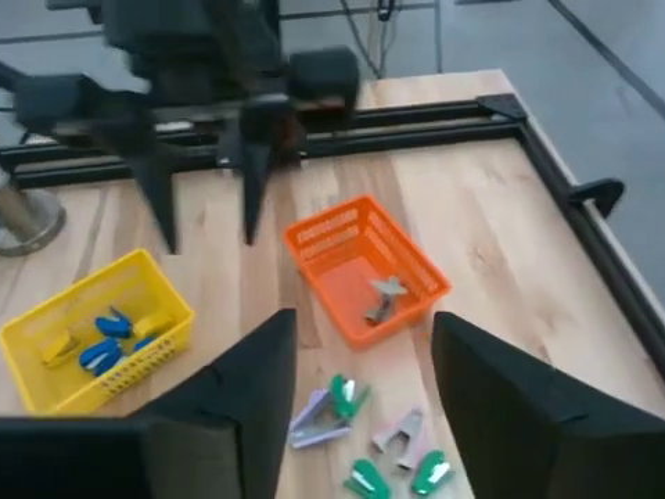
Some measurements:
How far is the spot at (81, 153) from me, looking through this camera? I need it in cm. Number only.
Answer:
62.5
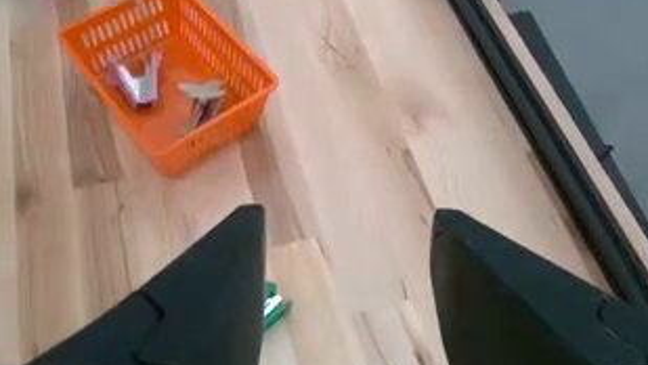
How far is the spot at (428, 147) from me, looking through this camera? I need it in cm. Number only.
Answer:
55.1
